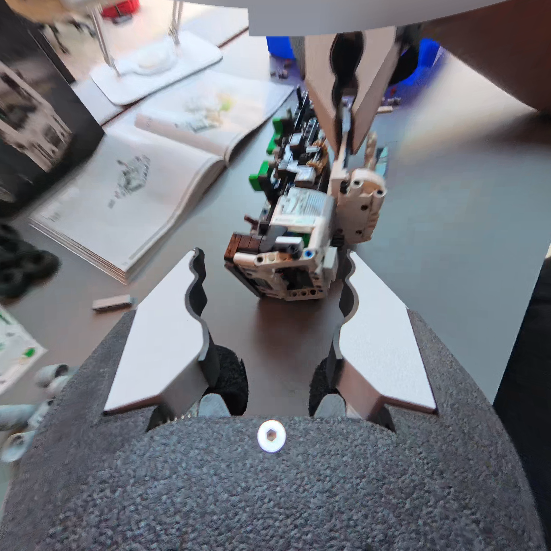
(1) How much distance separates the camera from point (374,258)? Give it in metres. Tell me briefly.
Solution: It's 0.227 meters away.
(2) How much distance separates the camera from point (437,261)? Give it in metres. Tell me briefly.
Solution: It's 0.219 meters away.
(3) How much distance separates the camera from point (511,186)? Give it in metres. Tell me briefly.
Solution: It's 0.248 meters away.
(4) How much distance separates the camera from point (111,301)? Give it in metres. Tell me briefly.
Solution: It's 0.226 meters away.
(5) How much distance separates the camera from point (305,70)? Give it in metres. Tell me briefly.
Solution: It's 0.174 meters away.
